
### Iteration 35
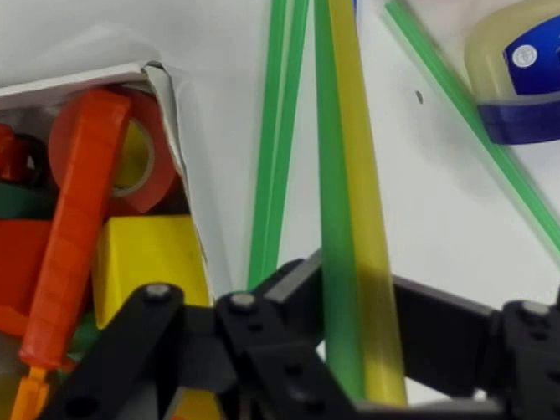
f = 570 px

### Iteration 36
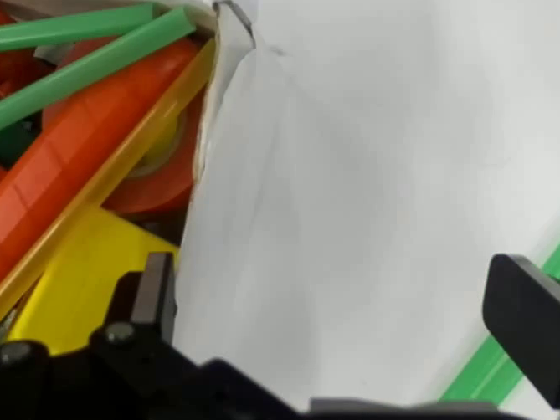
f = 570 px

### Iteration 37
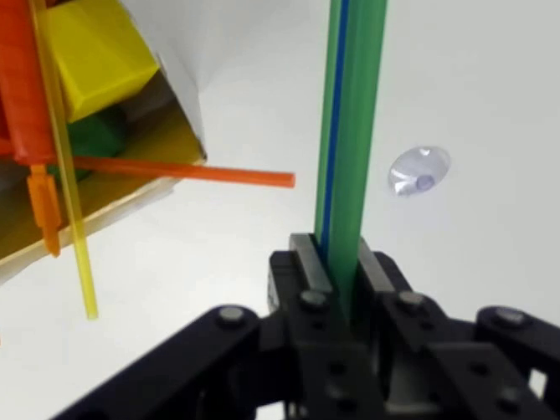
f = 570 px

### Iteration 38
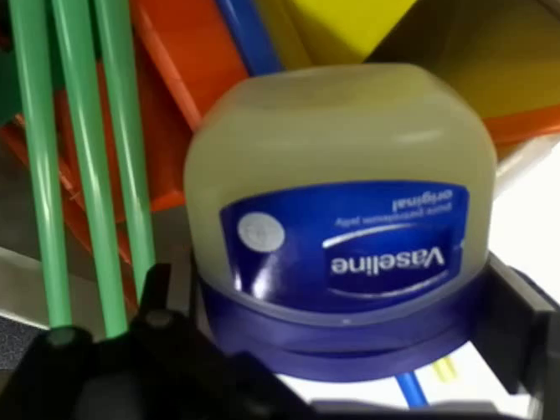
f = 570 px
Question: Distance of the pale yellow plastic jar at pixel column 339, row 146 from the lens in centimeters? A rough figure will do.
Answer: The distance between the lens and the pale yellow plastic jar at pixel column 339, row 146 is 12 cm.

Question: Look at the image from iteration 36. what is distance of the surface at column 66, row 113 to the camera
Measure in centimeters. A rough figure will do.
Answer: In camera coordinates, the surface at column 66, row 113 has a depth of 17 cm.

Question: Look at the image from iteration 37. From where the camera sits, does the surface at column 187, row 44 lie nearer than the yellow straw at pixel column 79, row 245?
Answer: nope

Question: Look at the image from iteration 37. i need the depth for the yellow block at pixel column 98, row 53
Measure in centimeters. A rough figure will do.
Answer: From where the picture was taken, the yellow block at pixel column 98, row 53 is about 29 cm away.

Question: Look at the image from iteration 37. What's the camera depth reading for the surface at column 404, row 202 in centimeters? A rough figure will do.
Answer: The surface at column 404, row 202 is at a depth of 48 cm.

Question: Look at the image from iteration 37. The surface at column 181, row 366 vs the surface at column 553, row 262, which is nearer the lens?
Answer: Looking at the surface at column 181, row 366 and the surface at column 553, row 262, what sits nearer the lens is the surface at column 181, row 366.

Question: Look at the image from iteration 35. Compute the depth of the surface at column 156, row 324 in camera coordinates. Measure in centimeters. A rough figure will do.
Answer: Looking through the camera, the surface at column 156, row 324 is about 12 cm away.

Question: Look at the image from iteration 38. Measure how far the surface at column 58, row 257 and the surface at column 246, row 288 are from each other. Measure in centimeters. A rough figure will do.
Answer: The distance separating the surface at column 58, row 257 and the surface at column 246, row 288 is roughly 7 cm.

